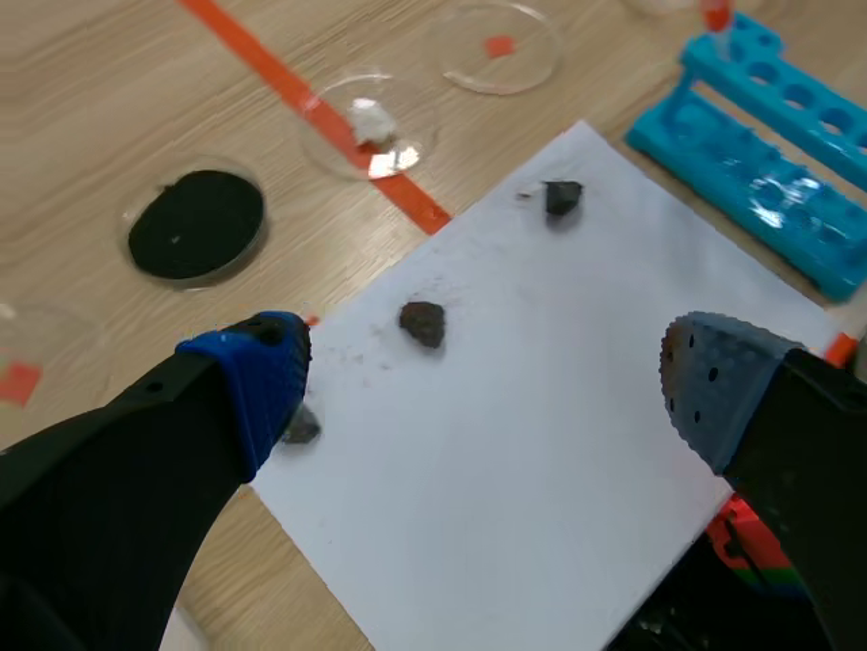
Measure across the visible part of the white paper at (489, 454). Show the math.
Actual size ~ 29.8 cm
Edges: (357, 624), (684, 206)
Size in the image = sqrt((684 - 357)**2 + (624 - 206)**2) = 531 px
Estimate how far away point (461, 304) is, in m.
0.303
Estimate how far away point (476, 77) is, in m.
0.371
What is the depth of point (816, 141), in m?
0.262
